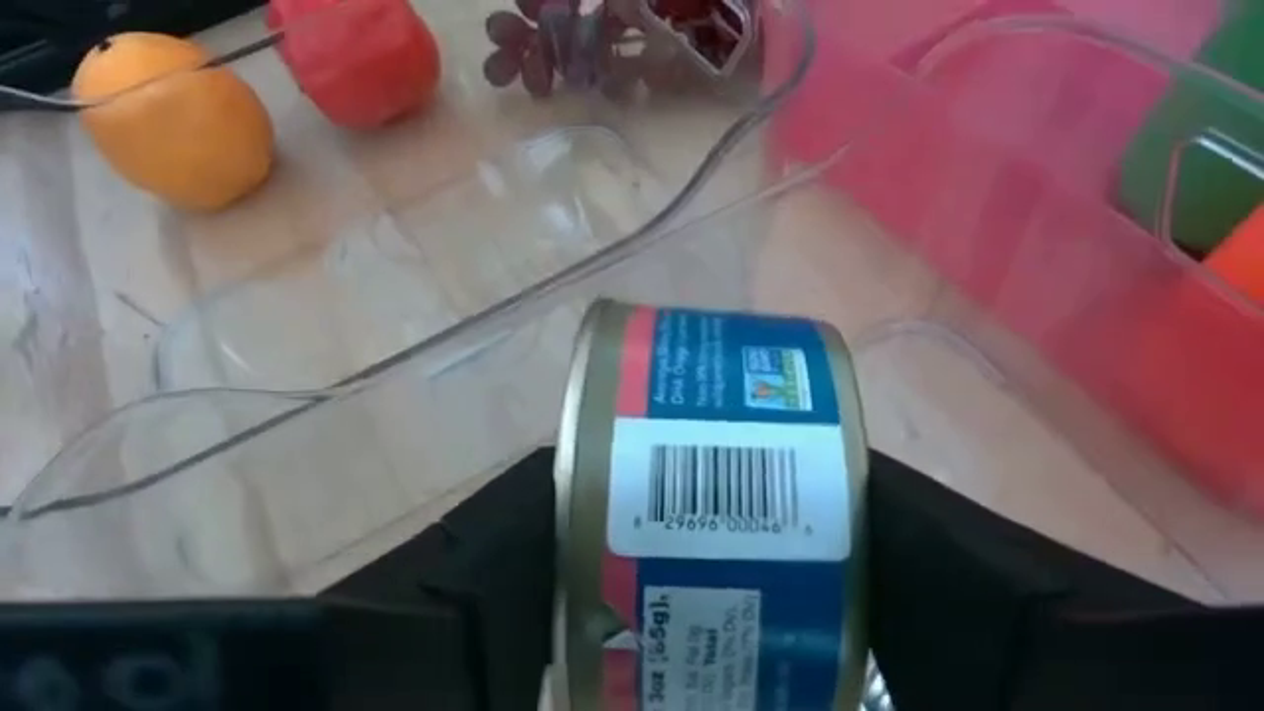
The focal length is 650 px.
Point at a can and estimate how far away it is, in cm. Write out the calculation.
Position in the image: (713, 465)
Endpoints: (557, 505), (862, 505)
Apparent size = 862 - 557 = 305 px
Real size ≈ 4.1 cm
Depth = focal length × real size / apparent size = 650 × 4.1 / 305 = 8.7 cm
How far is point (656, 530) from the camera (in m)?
0.084
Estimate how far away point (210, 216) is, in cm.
31.3
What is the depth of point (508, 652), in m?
0.071
